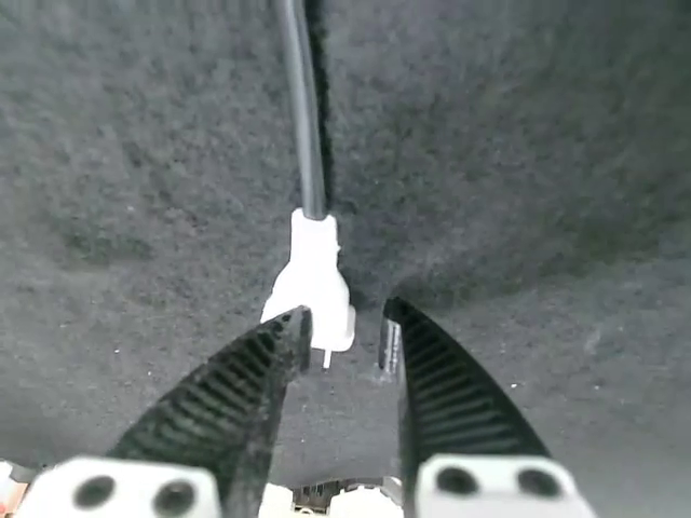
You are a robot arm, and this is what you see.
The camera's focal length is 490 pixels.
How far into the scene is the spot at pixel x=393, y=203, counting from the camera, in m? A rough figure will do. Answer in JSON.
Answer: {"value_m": 0.10}
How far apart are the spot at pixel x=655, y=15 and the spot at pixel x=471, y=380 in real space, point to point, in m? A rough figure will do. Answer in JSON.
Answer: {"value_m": 0.07}
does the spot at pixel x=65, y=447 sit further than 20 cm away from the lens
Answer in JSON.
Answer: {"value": true}
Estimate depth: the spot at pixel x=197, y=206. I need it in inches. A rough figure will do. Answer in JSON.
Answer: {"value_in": 4}
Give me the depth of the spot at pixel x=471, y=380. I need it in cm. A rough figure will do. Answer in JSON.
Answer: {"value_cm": 10}
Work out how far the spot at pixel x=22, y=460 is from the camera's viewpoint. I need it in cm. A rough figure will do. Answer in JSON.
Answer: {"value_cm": 29}
